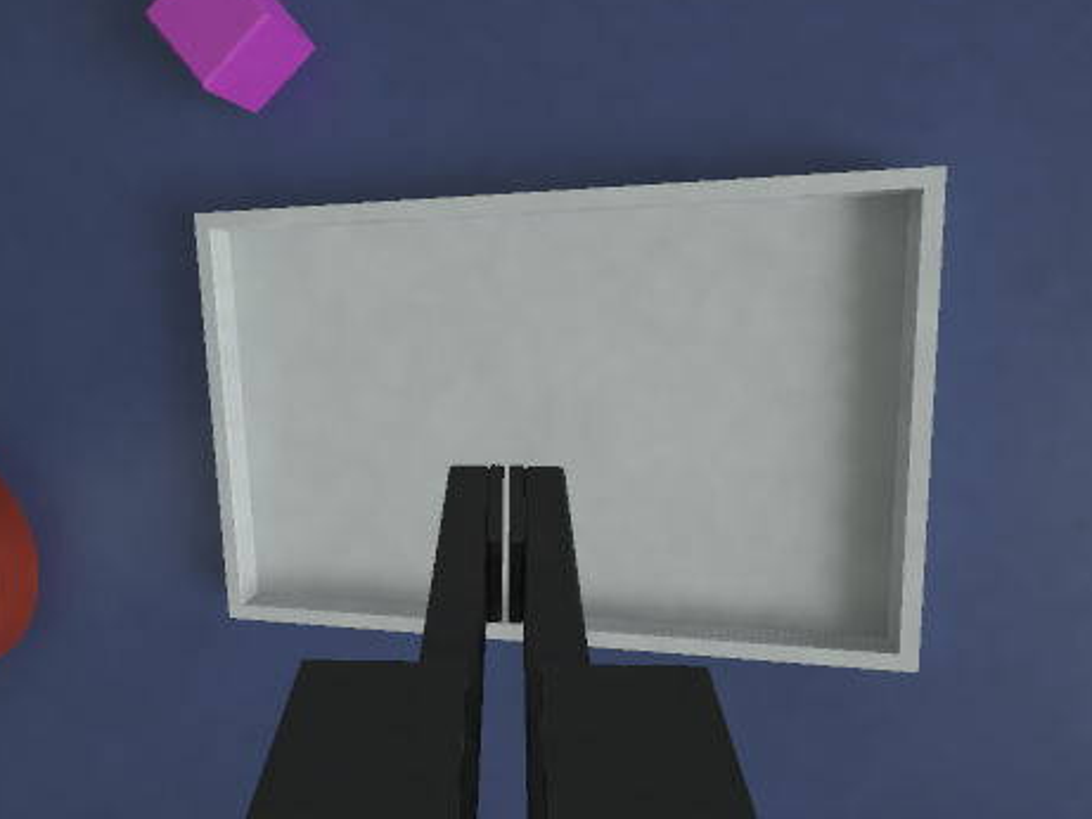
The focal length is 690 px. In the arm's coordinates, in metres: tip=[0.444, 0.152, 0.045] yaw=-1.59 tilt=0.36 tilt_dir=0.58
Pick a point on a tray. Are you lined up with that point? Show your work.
Tray: at (602, 363)
Going straight down, the gripper lands at: (569, 414)
Error right in the picture: about 0.009 m
Error up in the picture: about 0.015 m
Picture right, in the arm's axes = (cos(yaw), sin(yaw)) = (cos(-1.59), sin(-1.59)) = (-0.019, -1.000)
Picture up, in the arm's axes = (-sin(yaw), cos(yaw)) = (1.000, -0.019)
Move = error right * picture right + error up * picture up = 0.009 * (-0.019, -1.000) + 0.015 * (1.000, -0.019) = (0.015, -0.009) m
Goal = tip + move = (0.444, 0.152) + (0.015, -0.009) = (0.459, 0.143) m
Length of the move = sqrt(0.015^2 + (-0.009)^2) = 0.017 m
Lined up (within 0.02 m)? 0.017 < 0.02, so yes
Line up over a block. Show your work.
Block: at (230, 31)
Going straight down, the gripper lands at: (569, 414)
Error right in the picture: about -0.086 m
Error up in the picture: about 0.098 m
Picture right, in the arm's axes = (cos(yaw), sin(yaw)) = (cos(-1.59), sin(-1.59)) = (-0.019, -1.000)
Picture up, in the arm's axes = (-sin(yaw), cos(yaw)) = (1.000, -0.019)
Move = error right * picture right + error up * picture up = -0.086 * (-0.019, -1.000) + 0.098 * (1.000, -0.019) = (0.100, 0.084) m
Goal = tip + move = (0.444, 0.152) + (0.100, 0.084) = (0.544, 0.236) m
Length of the move = sqrt(0.100^2 + 0.084^2) = 0.131 m
Lined up to begin with (within 0.02 m)? 0.131 >= 0.02, so no
